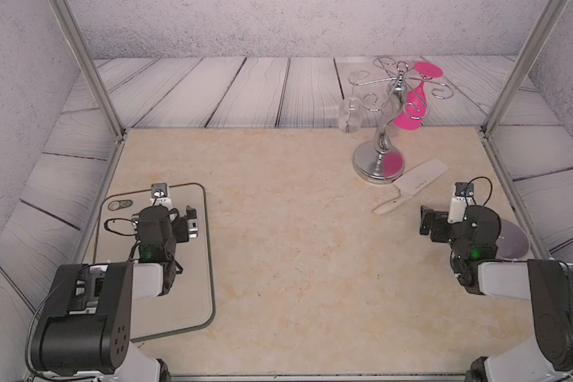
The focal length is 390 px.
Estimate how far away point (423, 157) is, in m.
1.168
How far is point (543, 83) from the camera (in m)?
1.029
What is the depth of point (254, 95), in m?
1.180
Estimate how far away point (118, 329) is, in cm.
47.1
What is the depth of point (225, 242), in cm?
98.9
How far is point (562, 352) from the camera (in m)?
0.453
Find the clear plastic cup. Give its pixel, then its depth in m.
(349, 113), 1.087 m
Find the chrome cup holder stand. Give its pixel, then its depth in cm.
(379, 162), 113.1 cm
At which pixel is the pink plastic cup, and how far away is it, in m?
(416, 103), 1.026 m
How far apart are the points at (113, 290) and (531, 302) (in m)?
0.538
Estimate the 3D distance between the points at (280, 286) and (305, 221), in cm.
18.5
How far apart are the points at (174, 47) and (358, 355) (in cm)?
87.5
